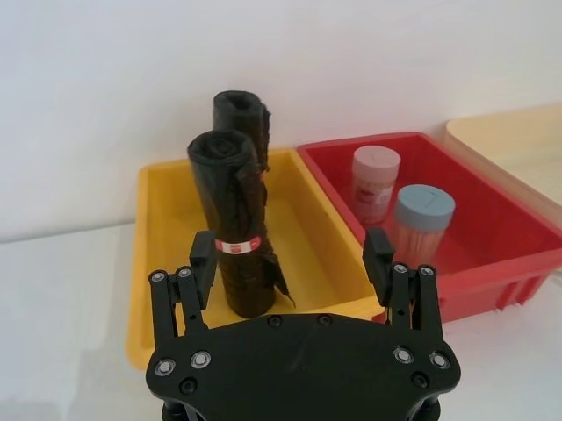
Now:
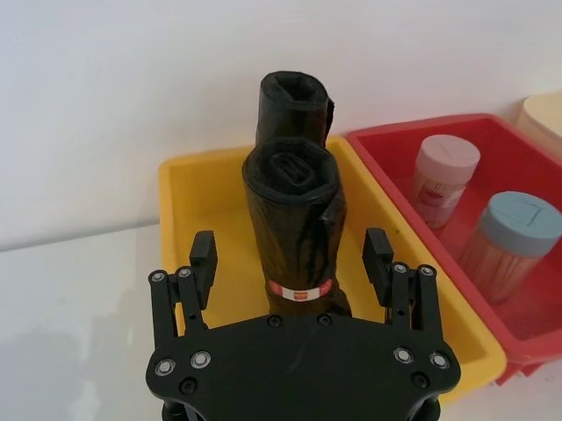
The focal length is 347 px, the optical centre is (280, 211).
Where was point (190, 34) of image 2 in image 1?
[163, 65]
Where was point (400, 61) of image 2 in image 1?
[336, 88]
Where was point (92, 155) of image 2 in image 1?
[84, 160]
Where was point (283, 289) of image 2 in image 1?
[222, 244]
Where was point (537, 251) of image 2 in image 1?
[434, 226]
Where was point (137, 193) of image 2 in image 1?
[120, 195]
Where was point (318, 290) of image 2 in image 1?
[249, 244]
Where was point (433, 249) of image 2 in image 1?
[353, 227]
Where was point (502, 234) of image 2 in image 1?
[408, 215]
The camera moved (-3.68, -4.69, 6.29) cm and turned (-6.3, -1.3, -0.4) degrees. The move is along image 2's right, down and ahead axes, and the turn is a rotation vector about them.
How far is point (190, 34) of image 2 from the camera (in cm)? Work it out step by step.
Match in image 1: (163, 65)
Lens distortion: small
Without the rotation = (163, 65) rotated by (6.3, 1.3, 0.4) degrees = (167, 18)
Shift in x = 167 - 190 = -23 px
Pixels from centre = 167 - 280 = -113 px
Depth = (focal length * move right - pixels from centre * move ahead) / shift = (347 * (-3.68) - (-113) * 6.29) / (-23) = (-1276.96 - (-710.77)) / (-23) = -566.19 / (-23) = 24.6 cm
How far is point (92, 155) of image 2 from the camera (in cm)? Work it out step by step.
Match in image 1: (84, 160)
Lens distortion: small
Without the rotation = (84, 160) rotated by (6.3, 1.3, 0.4) degrees = (90, 120)
Shift in y = 120 - 155 = -35 px
Pixels from centre = 120 - 211 = -91 px
Depth = (focal length * move down - pixels from centre * move ahead) / shift = (347 * (-4.69) - (-91) * 6.29) / (-35) = (-1627.43 - (-572.39)) / (-35) = -1055.04 / (-35) = 30.1 cm
